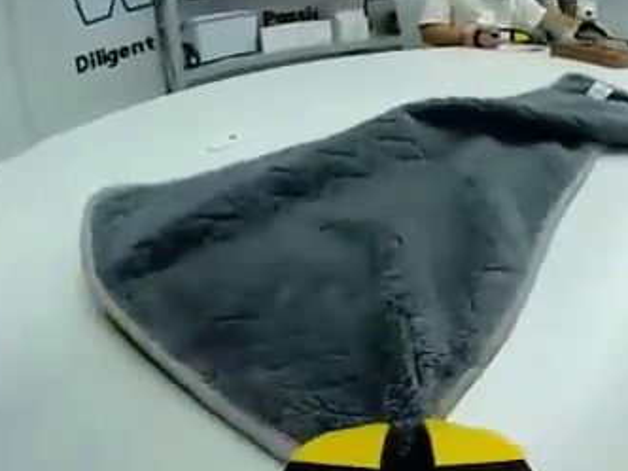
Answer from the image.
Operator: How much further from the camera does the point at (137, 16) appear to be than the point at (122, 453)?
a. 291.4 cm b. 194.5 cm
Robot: b.
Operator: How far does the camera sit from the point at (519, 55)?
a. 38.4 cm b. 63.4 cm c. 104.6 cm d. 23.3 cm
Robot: c.
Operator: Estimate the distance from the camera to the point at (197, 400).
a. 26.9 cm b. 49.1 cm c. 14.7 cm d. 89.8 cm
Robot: c.
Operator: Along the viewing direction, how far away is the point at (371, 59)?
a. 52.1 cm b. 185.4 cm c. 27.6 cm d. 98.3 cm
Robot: d.
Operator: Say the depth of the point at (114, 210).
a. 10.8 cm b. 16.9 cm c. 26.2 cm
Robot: c.
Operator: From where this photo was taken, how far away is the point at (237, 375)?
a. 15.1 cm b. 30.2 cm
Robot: a.
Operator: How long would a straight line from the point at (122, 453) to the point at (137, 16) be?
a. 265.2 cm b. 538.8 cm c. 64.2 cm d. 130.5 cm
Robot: a.
